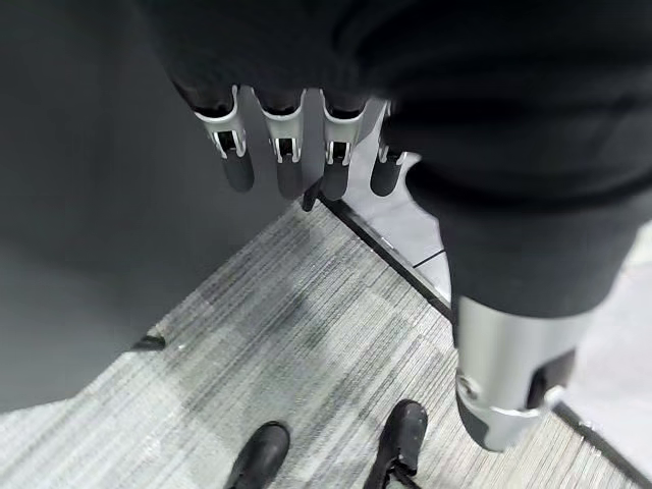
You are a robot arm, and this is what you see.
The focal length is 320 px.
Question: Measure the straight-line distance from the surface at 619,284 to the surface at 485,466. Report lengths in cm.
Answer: Roughly 43.7 cm.

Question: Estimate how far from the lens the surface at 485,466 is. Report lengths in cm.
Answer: Looks like 60.0 cm.

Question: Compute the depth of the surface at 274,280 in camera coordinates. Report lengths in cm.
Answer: Roughly 63.6 cm from the viewpoint.

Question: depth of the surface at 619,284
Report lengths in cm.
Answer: Estimated at 35.3 cm.

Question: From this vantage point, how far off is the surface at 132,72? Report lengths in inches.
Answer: Maybe 4.9 in.

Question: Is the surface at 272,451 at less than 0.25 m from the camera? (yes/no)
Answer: No

